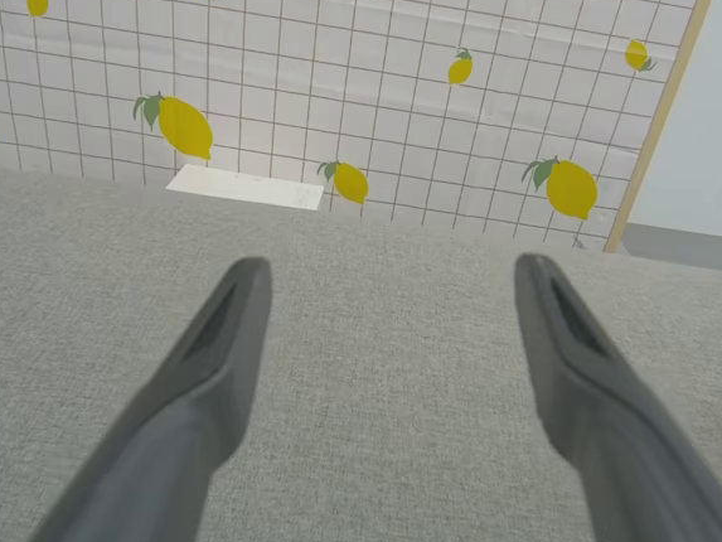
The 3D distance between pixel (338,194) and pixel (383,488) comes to 28.6 in.
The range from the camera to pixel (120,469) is 2.7 in.
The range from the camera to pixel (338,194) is 36.6 in.
